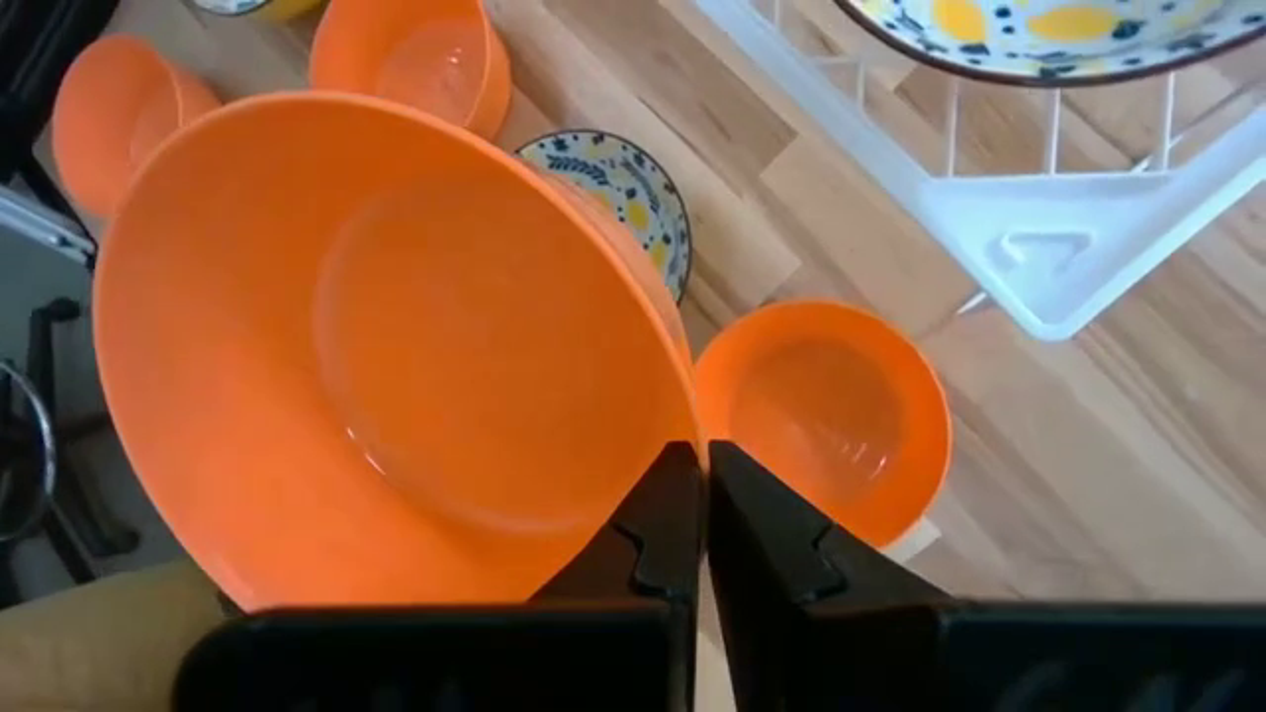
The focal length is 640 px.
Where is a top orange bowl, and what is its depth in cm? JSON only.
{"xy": [819, 388], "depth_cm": 32.6}
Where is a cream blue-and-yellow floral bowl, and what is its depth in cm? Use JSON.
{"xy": [586, 157], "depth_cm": 32.0}
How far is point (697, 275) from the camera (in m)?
0.34
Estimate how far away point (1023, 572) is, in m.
0.30
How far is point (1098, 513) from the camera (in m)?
0.29
